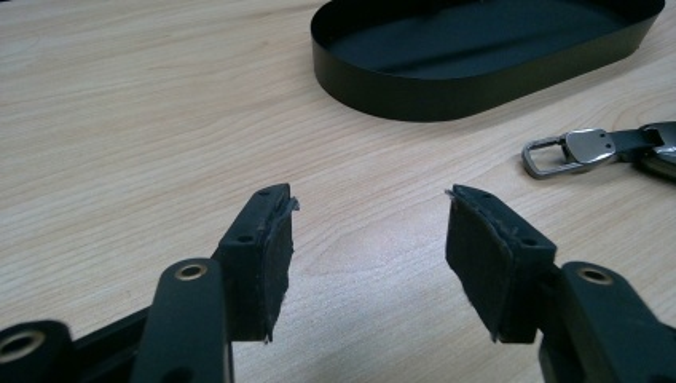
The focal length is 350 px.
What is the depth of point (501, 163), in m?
0.194
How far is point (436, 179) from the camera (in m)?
0.187
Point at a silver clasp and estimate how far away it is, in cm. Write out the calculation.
Pixel: (587, 146)
Edges: (525, 164), (613, 142)
Size in pixels = √((613 - 525)² + (164 - 142)²) = 91 px
Actual size ≈ 4.5 cm
Depth = focal length · actual size / size in pixels = 350 · 4.5 / 91 = 17.3 cm
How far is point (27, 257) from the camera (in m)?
0.160
